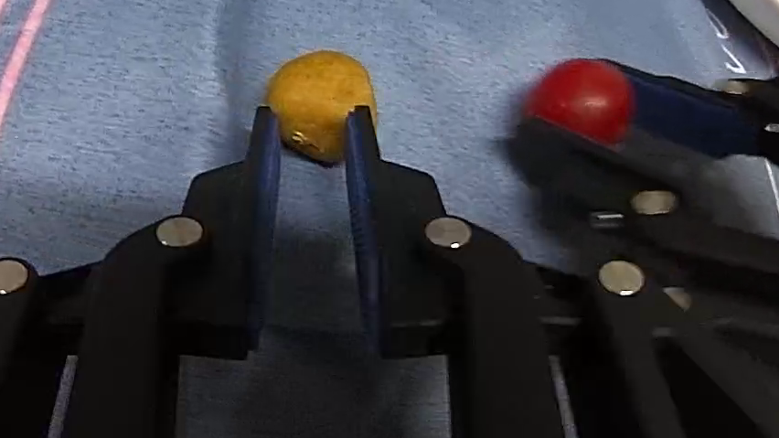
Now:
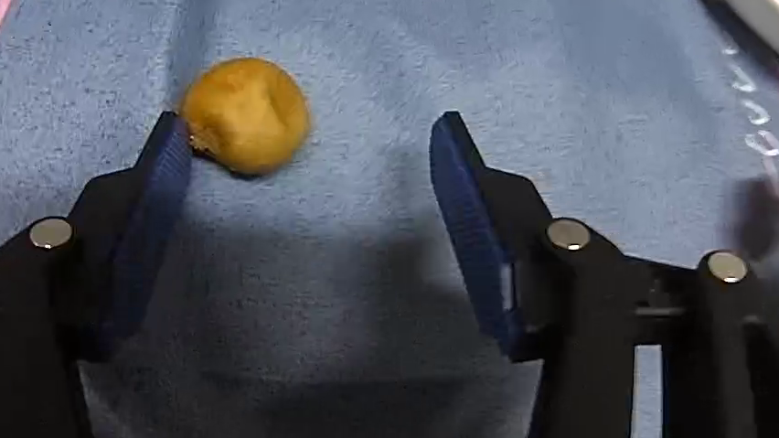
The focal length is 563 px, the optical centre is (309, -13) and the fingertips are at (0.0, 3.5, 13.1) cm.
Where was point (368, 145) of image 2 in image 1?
[398, 114]
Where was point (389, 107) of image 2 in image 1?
[414, 79]
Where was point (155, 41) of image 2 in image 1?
[204, 11]
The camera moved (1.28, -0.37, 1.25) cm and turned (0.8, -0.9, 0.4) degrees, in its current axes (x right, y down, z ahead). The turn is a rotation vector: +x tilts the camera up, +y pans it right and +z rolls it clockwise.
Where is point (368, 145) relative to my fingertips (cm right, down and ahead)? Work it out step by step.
In image 1: (398, 114)
Lens distortion: small
Without the rotation = (398, 114) rotated by (-0.8, 0.9, -0.4) degrees = (408, 122)
Shift in x = 408 − 368 = 40 px
Pixels from centre = 408 − 309 = 99 px
Depth = (focal length × move right − pixels from centre × move ahead) ÷ shift = (563 × 1.28 − 99 × 1.25) ÷ 40 = (720.64 − 123.75) ÷ 40 = 596.89 ÷ 40 = 14.9 cm
Right of the camera = (x − centre x) × depth ÷ focal length = (368 − 309) × 14.9 ÷ 563 = 1.6 cm
Down from the camera = (y − centre y) × depth ÷ focal length = (145 − (-13)) × 14.9 ÷ 563 = 4.2 cm
Offset = (right, down, depth) − fingertips = (1.6, 4.2, 14.9) − (0.0, 3.5, 13.1) = (1.6, 0.7, 1.8) cm
Is that point where the fingertips would close? no
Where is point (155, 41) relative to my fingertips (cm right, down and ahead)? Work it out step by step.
In image 1: (204, 11)
Lens distortion: small
Without the rotation = (204, 11) rotated by (-0.8, 0.9, -0.4) degrees = (213, 20)
Shift in x = 213 − 155 = 58 px
Pixels from centre = 213 − 309 = -96 px
Depth = (focal length × move right − pixels from centre × move ahead) ÷ shift = (563 × 1.28 − (-96) × 1.25) ÷ 58 = (720.64 − (-120)) ÷ 58 = 840.64 ÷ 58 = 14.5 cm
Right of the camera = (x − centre x) × depth ÷ focal length = (155 − 309) × 14.5 ÷ 563 = -4.0 cm
Down from the camera = (y − centre y) × depth ÷ focal length = (41 − (-13)) × 14.5 ÷ 563 = 1.4 cm
Offset = (right, down, depth) − fingertips = (-4.0, 1.4, 14.5) − (0.0, 3.5, 13.1) = (-4.0, -2.1, 1.4) cm
Is that point where the fingertips would close? no
